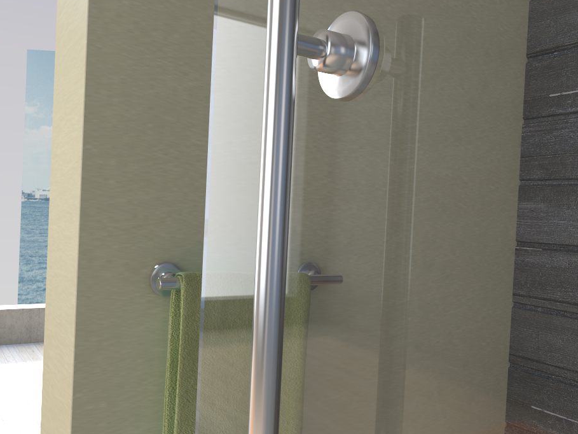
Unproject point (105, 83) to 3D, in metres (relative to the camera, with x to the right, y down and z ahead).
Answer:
(-0.23, -0.17, 0.71)

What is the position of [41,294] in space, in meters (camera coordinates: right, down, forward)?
(-14.37, 4.52, 32.39)

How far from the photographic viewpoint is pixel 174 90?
2.49 feet

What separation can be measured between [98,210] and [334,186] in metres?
0.48

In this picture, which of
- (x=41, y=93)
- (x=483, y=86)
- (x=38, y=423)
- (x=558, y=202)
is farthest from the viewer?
(x=41, y=93)

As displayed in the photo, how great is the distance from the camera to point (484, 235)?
229 millimetres

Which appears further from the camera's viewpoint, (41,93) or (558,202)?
(41,93)

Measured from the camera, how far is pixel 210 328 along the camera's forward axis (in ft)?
1.43

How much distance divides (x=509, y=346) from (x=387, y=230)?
82 mm

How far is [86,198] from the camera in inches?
27.6

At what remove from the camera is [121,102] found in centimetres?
72

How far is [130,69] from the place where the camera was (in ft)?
2.38

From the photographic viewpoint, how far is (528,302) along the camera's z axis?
0.21 meters

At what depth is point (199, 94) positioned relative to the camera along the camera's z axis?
2.56ft

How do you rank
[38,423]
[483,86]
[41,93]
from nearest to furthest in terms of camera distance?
[483,86] < [38,423] < [41,93]

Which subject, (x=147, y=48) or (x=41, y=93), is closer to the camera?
(x=147, y=48)

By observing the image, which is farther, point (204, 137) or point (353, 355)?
point (204, 137)

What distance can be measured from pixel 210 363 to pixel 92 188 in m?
0.36

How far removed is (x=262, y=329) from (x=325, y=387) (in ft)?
0.21

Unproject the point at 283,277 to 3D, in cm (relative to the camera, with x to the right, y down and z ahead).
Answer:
(0, 3, 28)

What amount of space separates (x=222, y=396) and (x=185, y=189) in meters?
0.41

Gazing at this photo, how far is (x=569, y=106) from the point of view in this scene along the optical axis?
0.20 meters

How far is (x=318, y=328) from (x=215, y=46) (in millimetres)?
247
